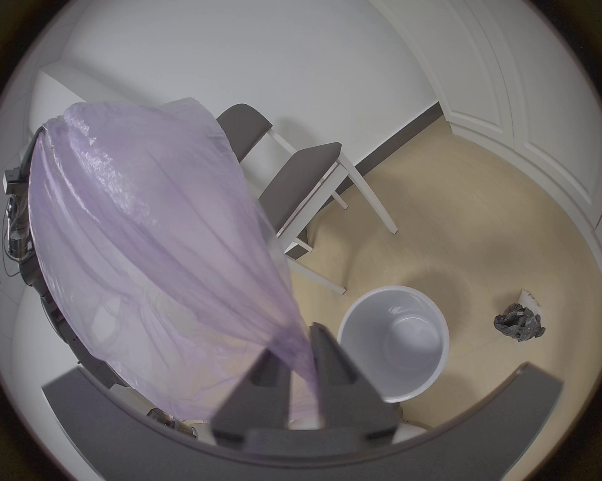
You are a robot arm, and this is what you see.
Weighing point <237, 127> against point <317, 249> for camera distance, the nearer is point <237, 127>.
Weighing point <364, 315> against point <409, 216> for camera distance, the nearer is point <364, 315>.
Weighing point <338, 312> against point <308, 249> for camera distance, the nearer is point <338, 312>.
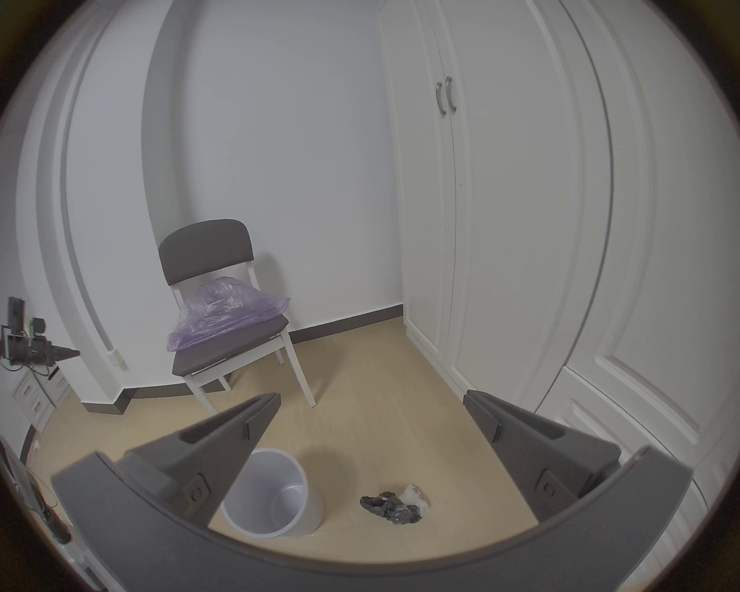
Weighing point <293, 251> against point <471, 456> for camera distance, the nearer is point <471, 456>.
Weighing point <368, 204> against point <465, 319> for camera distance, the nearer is point <465, 319>.
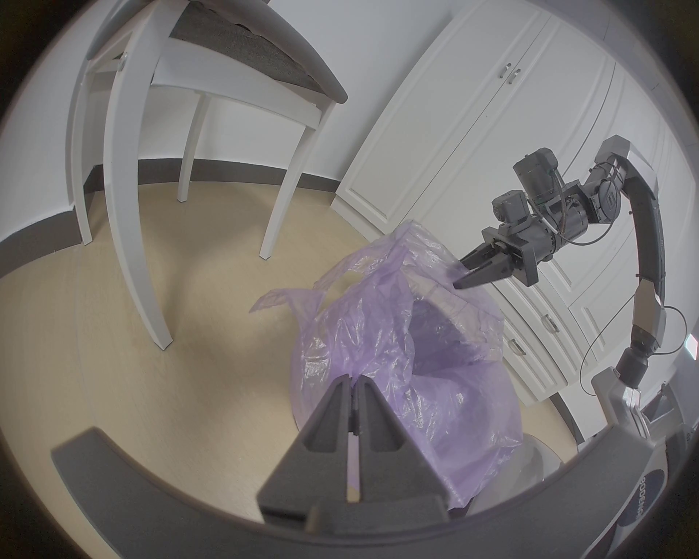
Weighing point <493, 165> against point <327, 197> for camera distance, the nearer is point <493, 165>.
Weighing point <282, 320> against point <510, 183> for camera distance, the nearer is point <282, 320>.
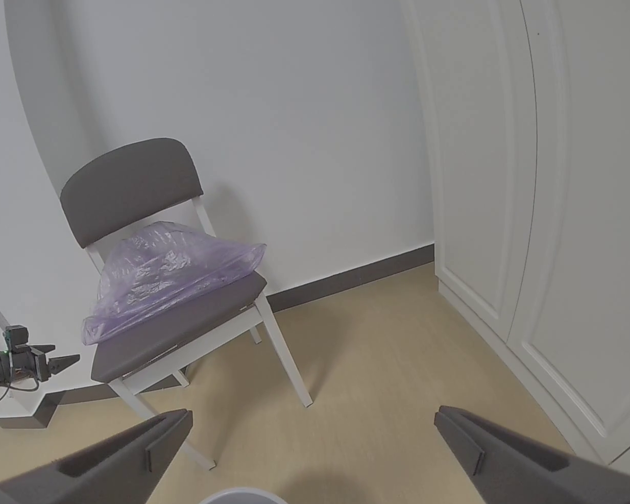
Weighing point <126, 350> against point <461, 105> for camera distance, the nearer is point <126, 350>.
